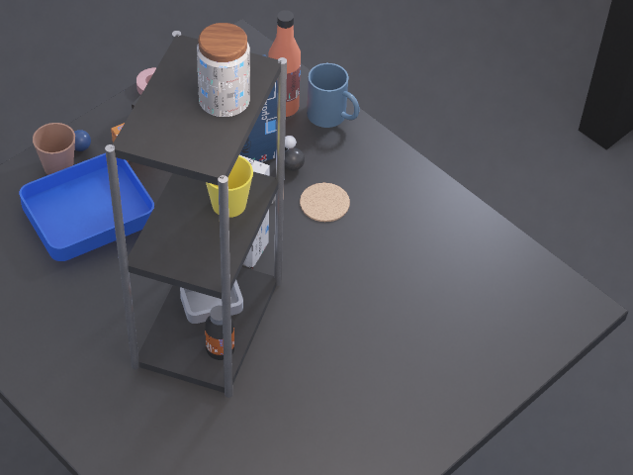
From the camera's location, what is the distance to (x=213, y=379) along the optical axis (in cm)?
228.6

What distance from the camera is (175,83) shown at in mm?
1987

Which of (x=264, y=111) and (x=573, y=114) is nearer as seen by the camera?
(x=264, y=111)

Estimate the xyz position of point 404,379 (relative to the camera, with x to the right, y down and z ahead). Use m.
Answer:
(0.145, 0.235, 2.318)

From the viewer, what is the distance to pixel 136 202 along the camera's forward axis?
2.536 metres

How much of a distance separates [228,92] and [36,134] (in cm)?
73.9

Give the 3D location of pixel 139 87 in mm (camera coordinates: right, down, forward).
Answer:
(-341, -289, 2698)

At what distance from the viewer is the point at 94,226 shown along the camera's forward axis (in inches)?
98.34

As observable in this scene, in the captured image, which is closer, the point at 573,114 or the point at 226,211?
the point at 226,211

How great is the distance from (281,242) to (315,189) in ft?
0.831

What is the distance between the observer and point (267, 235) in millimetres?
2468

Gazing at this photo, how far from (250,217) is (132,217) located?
41.3 cm

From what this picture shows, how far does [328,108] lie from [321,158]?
9.7 cm

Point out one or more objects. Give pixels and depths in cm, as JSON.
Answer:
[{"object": "tray", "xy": [83, 207], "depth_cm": 252.5}, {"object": "ball", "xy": [294, 159], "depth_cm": 257.0}]

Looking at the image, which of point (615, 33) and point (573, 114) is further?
point (573, 114)

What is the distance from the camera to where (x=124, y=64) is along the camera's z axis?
3868 mm

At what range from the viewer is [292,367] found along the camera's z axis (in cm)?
232.5

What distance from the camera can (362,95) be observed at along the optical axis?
12.549 feet
